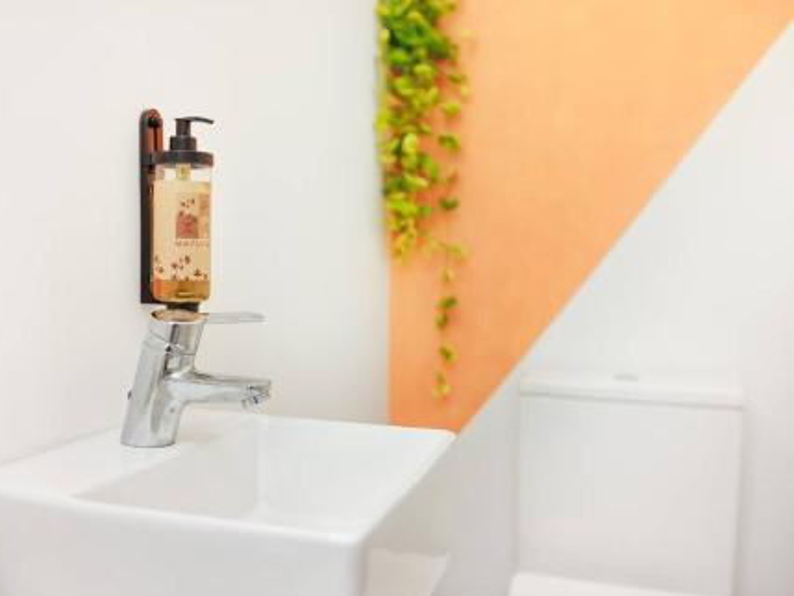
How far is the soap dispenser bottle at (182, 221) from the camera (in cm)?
108.7
